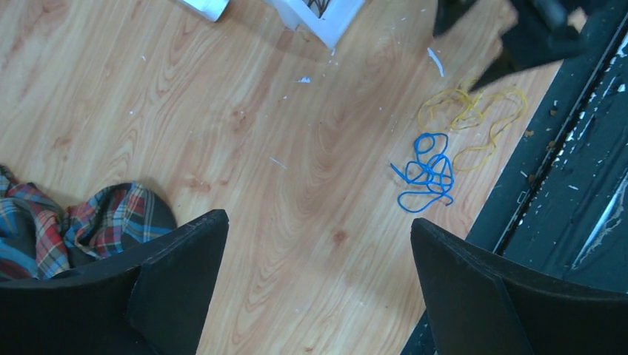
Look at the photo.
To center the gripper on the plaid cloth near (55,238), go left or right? left
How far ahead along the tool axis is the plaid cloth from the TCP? 7.4 cm
